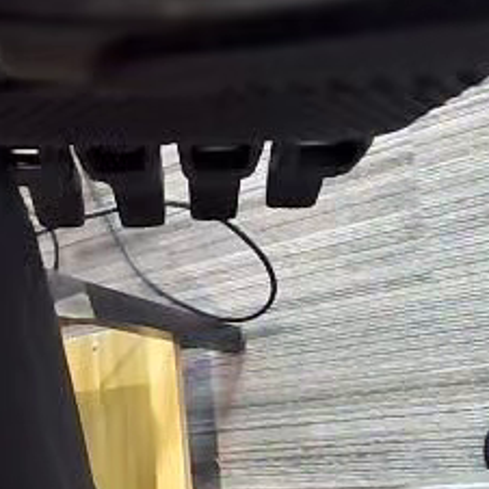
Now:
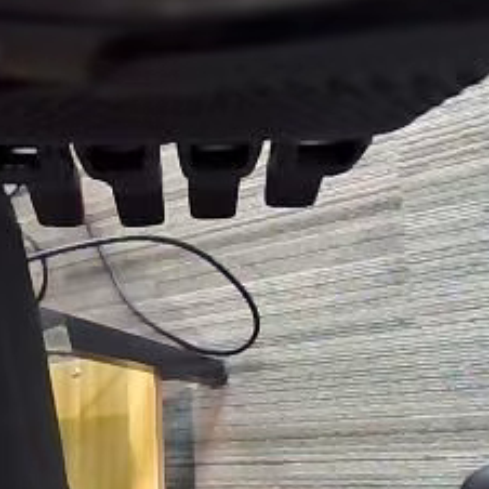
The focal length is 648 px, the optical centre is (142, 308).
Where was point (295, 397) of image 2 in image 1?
[314, 358]
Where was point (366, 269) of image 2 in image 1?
[381, 226]
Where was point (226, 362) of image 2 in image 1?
[242, 328]
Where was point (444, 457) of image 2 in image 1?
[467, 409]
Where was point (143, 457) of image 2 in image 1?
[166, 425]
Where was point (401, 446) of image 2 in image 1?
[423, 401]
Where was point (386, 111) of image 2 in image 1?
on the gripper
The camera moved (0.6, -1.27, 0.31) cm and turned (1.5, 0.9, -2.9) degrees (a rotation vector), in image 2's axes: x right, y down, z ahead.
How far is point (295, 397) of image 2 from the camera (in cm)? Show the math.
Match in image 1: (314, 358)
Lens distortion: small
With the camera's turn undone = (314, 358) rotated by (-1.5, -0.9, 2.9) degrees = (300, 383)
Parallax in y = 383 - 397 = -14 px
Pixels from centre = 383 - 308 = 75 px
Depth = (focal length * move down - pixels from centre * move ahead) / parallax = (648 * (-1.27) - 75 * 0.31) / (-14) = (-822.96 - 23.25) / (-14) = -846.21 / (-14) = 60.4 cm
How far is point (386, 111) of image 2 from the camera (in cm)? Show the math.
Match in image 1: it moves with the camera, so can't triangulate
Depth ~ 6.4 cm
